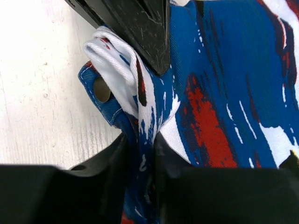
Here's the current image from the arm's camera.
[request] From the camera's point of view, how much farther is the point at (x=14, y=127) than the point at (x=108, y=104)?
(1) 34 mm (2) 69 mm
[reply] 2
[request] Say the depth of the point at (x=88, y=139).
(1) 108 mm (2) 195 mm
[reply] 2
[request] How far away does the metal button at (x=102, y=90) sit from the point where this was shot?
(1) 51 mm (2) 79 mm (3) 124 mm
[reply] 3
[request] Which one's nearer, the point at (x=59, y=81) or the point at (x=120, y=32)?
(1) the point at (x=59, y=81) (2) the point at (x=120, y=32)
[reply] 2
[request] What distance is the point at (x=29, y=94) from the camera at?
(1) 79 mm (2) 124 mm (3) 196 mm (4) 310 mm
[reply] 3
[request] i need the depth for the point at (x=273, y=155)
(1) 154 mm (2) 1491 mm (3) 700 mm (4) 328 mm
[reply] 1
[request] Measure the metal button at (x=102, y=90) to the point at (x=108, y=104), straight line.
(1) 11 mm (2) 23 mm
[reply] 1
